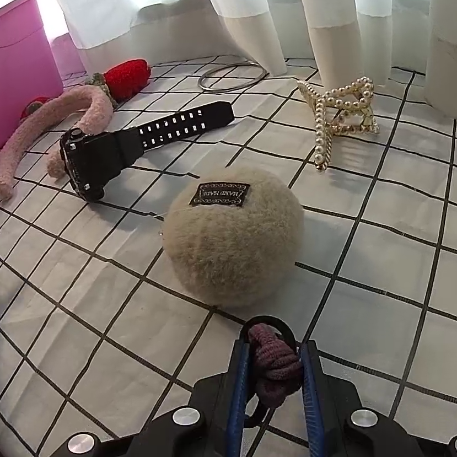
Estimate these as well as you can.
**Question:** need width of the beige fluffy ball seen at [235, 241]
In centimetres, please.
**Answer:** Looks like 6.5 cm.

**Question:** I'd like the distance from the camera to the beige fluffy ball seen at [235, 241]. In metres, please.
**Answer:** The depth is 0.136 m.

